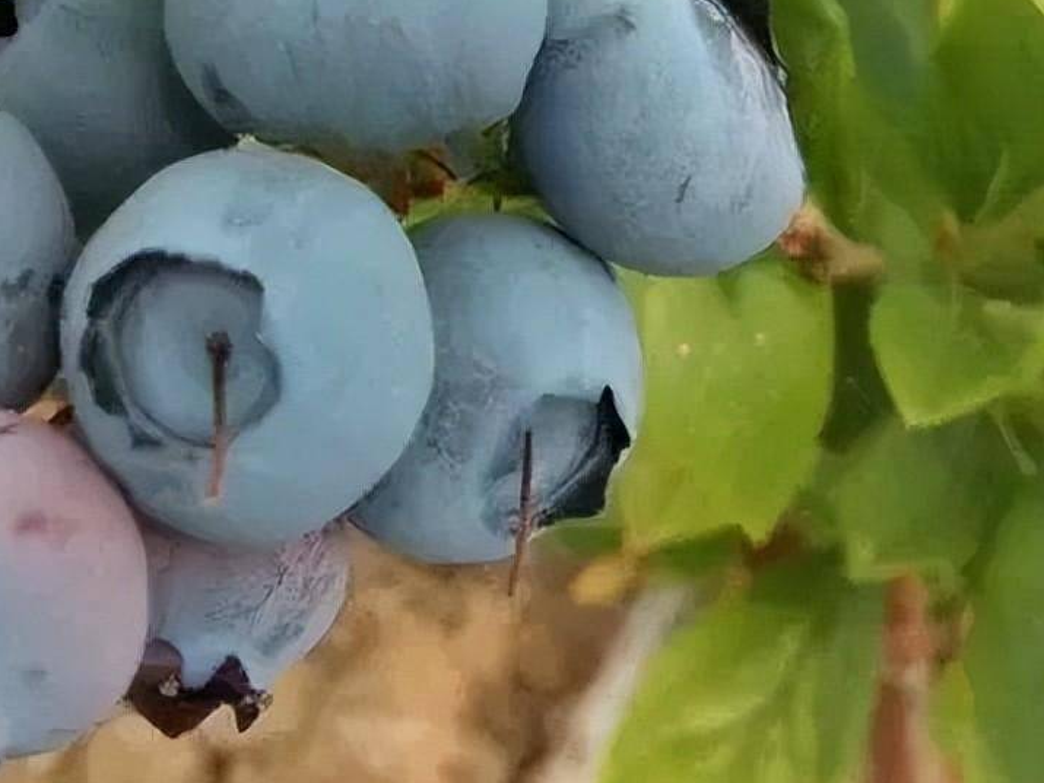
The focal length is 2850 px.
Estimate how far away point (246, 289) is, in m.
0.110
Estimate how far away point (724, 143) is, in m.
0.124
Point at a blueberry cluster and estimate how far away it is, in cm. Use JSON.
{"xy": [231, 279], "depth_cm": 11.0}
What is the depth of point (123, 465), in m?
0.114
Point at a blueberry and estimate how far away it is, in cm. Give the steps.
Position in the image: (247, 345)
Edge pixels: (227, 542), (267, 151)
Size in pixels = √((267 - 227)² + (542 - 151)²) = 393 px
Physical size ≈ 1.5 cm
Depth = focal length × physical size / size in pixels = 2850 × 1.5 / 393 = 10.9 cm
